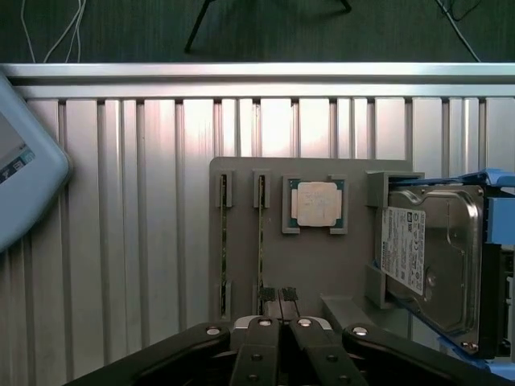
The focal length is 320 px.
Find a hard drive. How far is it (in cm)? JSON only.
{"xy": [438, 263], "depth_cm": 21.0}
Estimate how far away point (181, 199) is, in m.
0.33
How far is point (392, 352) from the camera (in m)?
0.09
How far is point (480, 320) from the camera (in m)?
0.18
